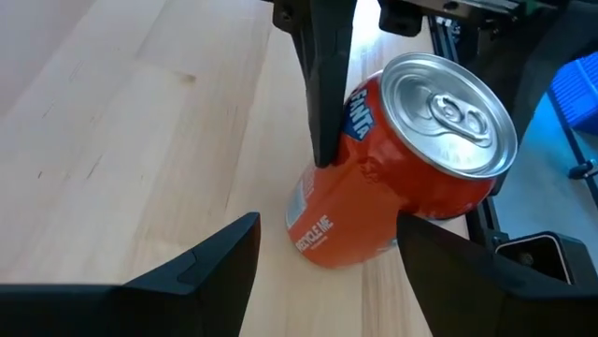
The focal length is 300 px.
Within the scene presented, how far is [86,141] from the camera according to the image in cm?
18.8

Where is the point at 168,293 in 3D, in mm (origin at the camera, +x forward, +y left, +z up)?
(48, 21, -19)

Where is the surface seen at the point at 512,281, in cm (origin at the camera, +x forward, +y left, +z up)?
(5.9, -4.2, -2.2)

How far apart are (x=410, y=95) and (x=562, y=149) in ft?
7.703

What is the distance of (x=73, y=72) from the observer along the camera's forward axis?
0.685 feet

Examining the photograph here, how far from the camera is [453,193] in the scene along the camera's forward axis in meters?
0.101

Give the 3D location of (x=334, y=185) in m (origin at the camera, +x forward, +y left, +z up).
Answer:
(0.127, -0.014, -0.006)

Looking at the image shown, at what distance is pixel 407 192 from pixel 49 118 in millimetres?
218

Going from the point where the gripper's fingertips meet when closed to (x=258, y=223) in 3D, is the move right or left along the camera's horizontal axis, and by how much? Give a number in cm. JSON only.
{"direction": "left", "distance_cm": 2.5}

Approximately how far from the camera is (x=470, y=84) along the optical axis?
11.4cm

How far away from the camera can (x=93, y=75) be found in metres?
0.212

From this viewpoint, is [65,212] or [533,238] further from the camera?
[533,238]

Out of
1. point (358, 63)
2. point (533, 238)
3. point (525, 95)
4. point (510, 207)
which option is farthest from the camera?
point (510, 207)

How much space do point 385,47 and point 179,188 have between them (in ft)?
0.863

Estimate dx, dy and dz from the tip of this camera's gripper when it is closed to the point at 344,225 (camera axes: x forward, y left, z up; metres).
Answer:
(0.026, -0.009, -0.005)

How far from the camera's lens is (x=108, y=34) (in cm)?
23.3

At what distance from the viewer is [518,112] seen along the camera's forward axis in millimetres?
125

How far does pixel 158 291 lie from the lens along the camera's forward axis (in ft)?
0.148

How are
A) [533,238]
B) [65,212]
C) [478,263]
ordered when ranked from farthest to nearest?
[533,238]
[65,212]
[478,263]

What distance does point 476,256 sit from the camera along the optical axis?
7.0 cm

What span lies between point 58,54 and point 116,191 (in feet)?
0.385

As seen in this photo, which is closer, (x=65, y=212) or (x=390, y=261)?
(x=65, y=212)

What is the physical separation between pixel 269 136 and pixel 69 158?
12.7 cm

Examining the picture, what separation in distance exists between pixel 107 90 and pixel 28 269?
0.398 feet

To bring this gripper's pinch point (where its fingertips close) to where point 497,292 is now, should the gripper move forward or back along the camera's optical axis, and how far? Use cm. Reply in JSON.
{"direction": "back", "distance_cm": 5.0}

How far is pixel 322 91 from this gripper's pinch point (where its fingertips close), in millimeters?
50
